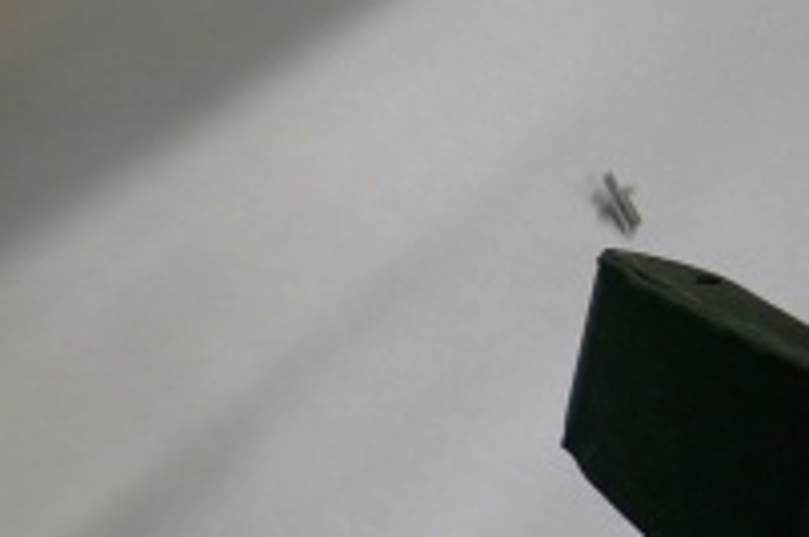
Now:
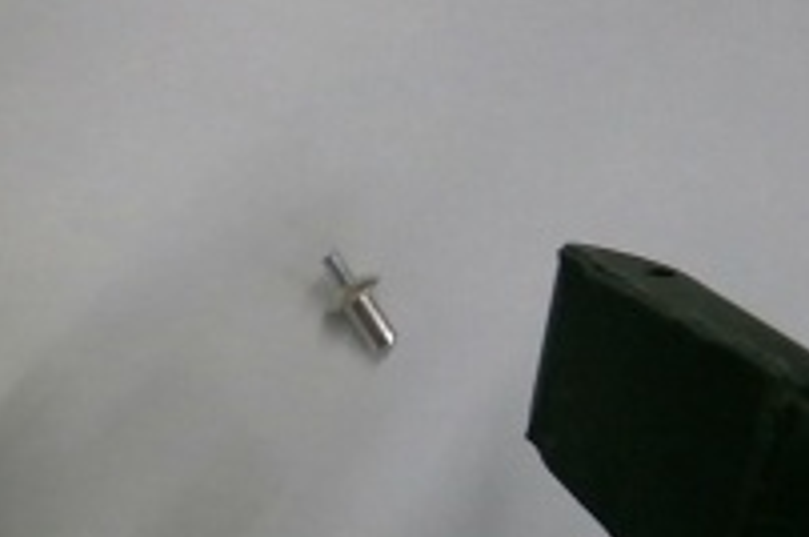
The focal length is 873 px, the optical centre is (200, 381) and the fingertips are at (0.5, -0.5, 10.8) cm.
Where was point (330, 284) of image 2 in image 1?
[605, 187]
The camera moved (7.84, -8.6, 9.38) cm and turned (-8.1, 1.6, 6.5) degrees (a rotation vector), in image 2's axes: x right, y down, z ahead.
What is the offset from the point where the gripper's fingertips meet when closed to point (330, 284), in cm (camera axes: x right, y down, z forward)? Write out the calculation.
Match in image 1: (605, 187)
Lens distortion: small
Corrected for the turn = (605, 187) rotated by (8.1, -1.6, -6.5) degrees = (561, 10)
Disparity in y = 10 − 284 = -274 px
Pixels from centre = 10 − 381 = -371 px
Depth = (focal length × move down − pixels from centre × move ahead) / disparity = (873 × (-8.6) − (-371) × 9.38) / (-274) = (-7507.8 − (-3479.98)) / (-274) = -4027.82 / (-274) = 14.7 cm
Right of the camera = (x − centre x) × depth / focal length = (330 − 200) × 14.7 / 873 = 2.2 cm
Down from the camera = (y − centre y) × depth / focal length = (284 − 381) × 14.7 / 873 = -1.6 cm
Offset = (right, down, depth) − fingertips = (2.2, -1.6, 14.7) − (0.5, -0.5, 10.8) = (1.7, -1.1, 3.9) cm
Would closing now pinch that exact spot? no
